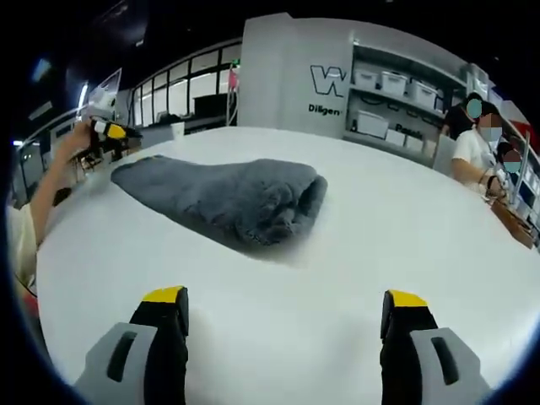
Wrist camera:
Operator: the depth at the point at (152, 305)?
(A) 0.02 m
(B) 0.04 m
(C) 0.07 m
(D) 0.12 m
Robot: C
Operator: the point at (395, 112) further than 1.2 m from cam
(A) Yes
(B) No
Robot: A
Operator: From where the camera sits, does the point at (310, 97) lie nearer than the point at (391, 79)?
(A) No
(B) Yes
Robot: A
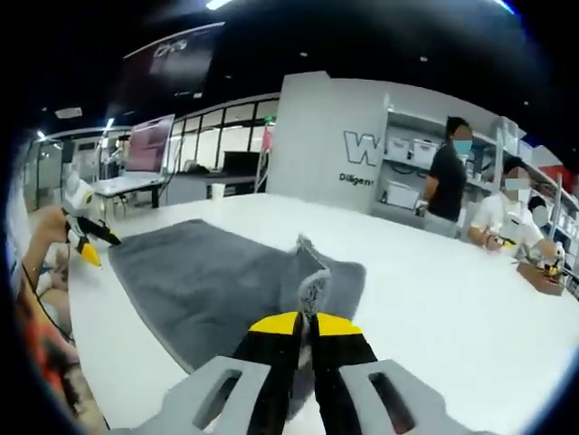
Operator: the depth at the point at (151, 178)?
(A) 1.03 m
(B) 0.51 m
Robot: B
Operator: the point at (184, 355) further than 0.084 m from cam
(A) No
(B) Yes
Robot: B
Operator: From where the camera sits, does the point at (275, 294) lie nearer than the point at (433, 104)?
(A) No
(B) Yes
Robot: B
